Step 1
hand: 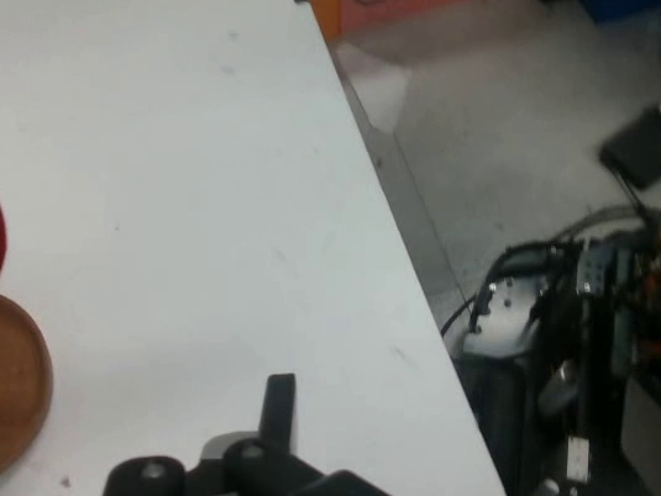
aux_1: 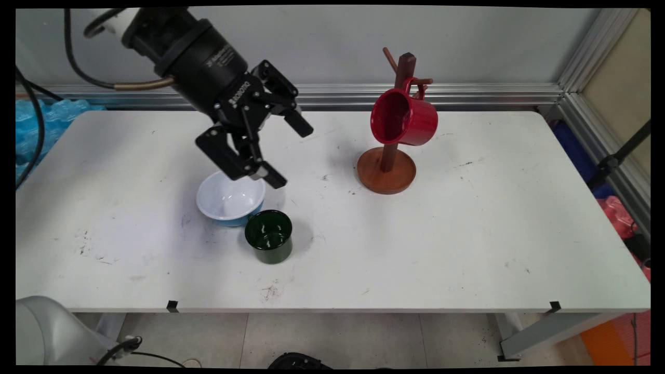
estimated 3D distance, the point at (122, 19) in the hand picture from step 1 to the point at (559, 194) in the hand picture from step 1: 757 millimeters.
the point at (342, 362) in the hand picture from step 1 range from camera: 520 millimeters.
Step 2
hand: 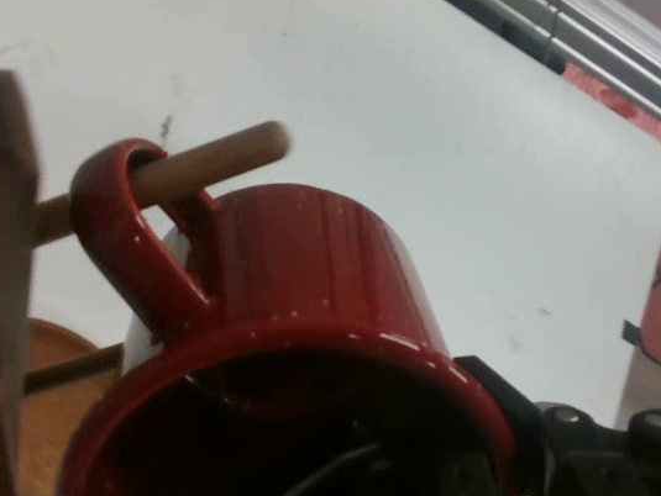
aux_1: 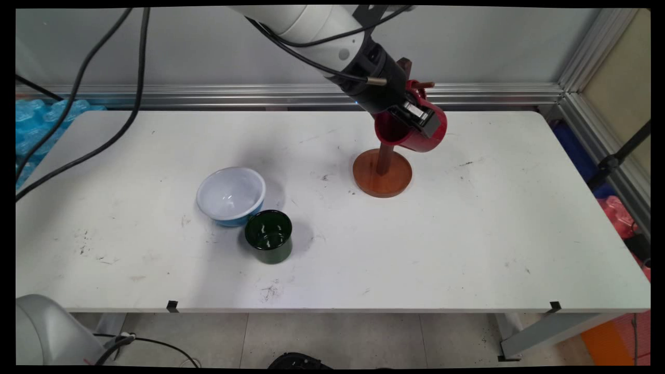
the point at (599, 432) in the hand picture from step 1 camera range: 750 millimeters.
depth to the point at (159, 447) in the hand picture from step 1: 499 millimeters.
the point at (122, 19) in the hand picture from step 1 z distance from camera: 671 millimeters.
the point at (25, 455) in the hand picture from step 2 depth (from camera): 378 millimeters.
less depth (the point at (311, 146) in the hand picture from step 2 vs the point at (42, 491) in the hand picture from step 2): The point at (42, 491) in the hand picture from step 2.
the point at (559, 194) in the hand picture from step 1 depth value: 1182 millimeters.
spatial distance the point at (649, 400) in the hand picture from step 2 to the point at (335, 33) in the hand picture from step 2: 885 millimeters.
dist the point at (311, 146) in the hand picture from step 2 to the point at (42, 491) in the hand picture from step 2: 284 millimeters.
